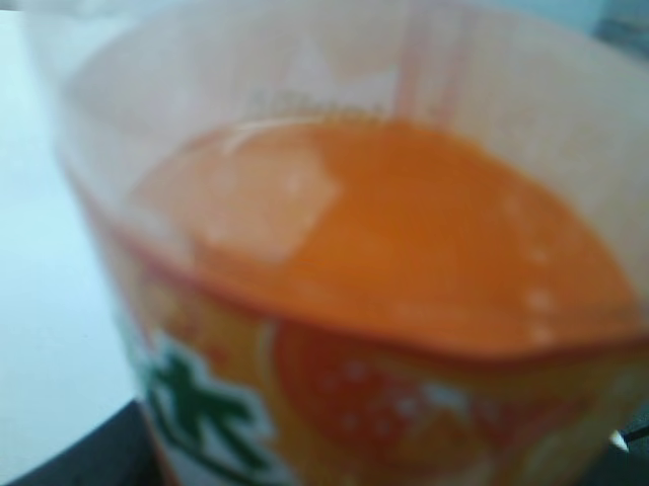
The estimated depth of pixel (65, 335) from the camera is 205 mm.
Comparing pixel (20, 51) and pixel (102, 360), the smaller distance from the camera belongs to pixel (102, 360).
Seen from the camera, pixel (4, 453) lies at a depth of 166 mm.
The distance from the camera to pixel (100, 317) is 214 mm.
Relative to the camera, pixel (50, 423) sits at a depth of 175 mm.
